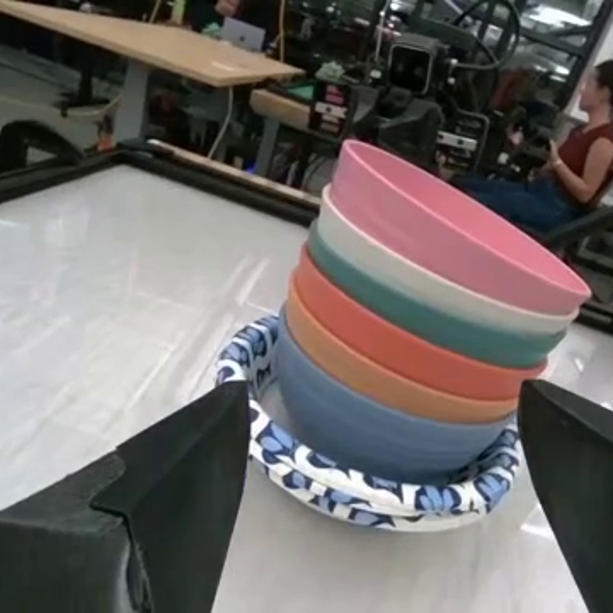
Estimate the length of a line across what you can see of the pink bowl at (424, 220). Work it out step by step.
Actual size ≈ 13.4 cm
Edge pixels: (338, 168), (574, 310)
Size in the image = √((574 - 338)² + (310 - 168)²) = 275 px
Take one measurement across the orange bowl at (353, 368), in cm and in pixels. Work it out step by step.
Actual size ≈ 11.9 cm
Edge pixels: (287, 319), (487, 421)
Size in the image = √((487 - 287)² + (421 - 319)²) = 225 px
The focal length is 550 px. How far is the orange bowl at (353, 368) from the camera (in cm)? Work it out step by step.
Depth = focal length × actual size / size in the image = 550 × 11.9 / 225 = 29.1 cm
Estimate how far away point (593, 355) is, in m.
0.741
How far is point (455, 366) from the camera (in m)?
0.259
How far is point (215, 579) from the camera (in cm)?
8.7
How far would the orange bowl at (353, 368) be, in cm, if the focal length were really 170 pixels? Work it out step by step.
Depth = focal length × actual size / size in the image = 170 × 11.9 / 225 = 9.0 cm
